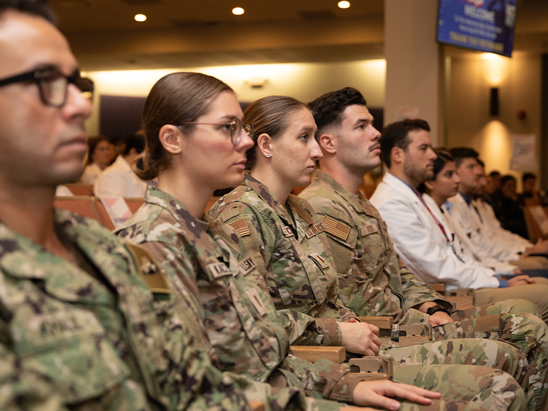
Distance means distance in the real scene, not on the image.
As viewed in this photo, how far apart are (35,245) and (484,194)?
6889 millimetres

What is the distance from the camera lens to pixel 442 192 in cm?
381

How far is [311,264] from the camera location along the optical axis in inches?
72.4

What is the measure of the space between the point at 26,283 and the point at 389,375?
111cm

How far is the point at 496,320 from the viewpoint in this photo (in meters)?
2.22

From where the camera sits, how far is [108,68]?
11397mm

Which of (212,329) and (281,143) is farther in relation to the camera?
(281,143)

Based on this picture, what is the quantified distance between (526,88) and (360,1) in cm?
509

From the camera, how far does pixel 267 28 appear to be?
9297mm

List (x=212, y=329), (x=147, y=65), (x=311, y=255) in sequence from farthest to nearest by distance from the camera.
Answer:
(x=147, y=65), (x=311, y=255), (x=212, y=329)

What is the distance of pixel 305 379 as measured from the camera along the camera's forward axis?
1.42 m

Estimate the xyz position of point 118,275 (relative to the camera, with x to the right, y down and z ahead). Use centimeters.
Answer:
(-26, 12, 95)

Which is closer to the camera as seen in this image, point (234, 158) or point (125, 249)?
point (125, 249)

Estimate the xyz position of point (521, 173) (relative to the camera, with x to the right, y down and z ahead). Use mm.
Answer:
(5200, -667, 12004)

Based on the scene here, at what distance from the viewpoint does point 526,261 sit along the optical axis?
4324 mm

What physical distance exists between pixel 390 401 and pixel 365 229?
1.09m

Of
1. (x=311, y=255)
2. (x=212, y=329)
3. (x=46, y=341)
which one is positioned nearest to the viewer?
(x=46, y=341)

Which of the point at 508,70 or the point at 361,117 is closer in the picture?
the point at 361,117

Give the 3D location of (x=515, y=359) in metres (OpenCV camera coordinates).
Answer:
(0.80, 0.51, 1.90)

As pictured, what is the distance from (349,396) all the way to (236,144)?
670 mm

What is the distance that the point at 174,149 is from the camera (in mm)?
1378

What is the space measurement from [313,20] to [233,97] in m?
8.20

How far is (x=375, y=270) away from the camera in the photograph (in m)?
2.39
